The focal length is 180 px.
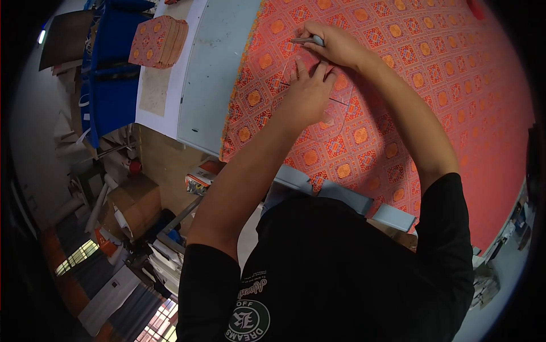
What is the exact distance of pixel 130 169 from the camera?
210.2cm

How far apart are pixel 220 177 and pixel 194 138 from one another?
0.33 m

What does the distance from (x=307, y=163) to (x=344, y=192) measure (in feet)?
0.44

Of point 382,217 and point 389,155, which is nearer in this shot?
point 389,155

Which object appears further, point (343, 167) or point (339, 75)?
point (343, 167)

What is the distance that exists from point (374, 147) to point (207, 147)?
1.568 feet

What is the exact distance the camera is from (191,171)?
69.46 inches

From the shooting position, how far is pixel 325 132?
0.40 m

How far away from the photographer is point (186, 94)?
472mm

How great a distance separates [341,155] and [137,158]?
2.85m

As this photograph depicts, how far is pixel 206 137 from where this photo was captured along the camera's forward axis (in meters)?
0.50

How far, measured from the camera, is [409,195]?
385 millimetres

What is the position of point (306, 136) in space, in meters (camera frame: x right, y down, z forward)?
(0.081, -0.079, 0.417)

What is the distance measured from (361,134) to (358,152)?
0.05 meters

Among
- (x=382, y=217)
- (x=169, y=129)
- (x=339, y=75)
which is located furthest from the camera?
(x=169, y=129)

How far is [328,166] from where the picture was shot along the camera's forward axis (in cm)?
43.0

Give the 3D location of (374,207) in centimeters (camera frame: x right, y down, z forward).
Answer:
(29.2, 11.3, 43.4)

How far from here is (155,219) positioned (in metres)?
2.18

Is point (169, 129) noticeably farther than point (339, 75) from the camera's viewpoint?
Yes

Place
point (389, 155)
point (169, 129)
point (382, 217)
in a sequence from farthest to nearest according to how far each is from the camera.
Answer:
point (169, 129) → point (382, 217) → point (389, 155)

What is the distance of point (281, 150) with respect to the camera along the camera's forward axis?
0.28m

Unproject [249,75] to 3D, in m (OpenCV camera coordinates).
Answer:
(-0.059, -0.235, 0.396)

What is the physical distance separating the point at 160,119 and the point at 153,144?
169.2cm
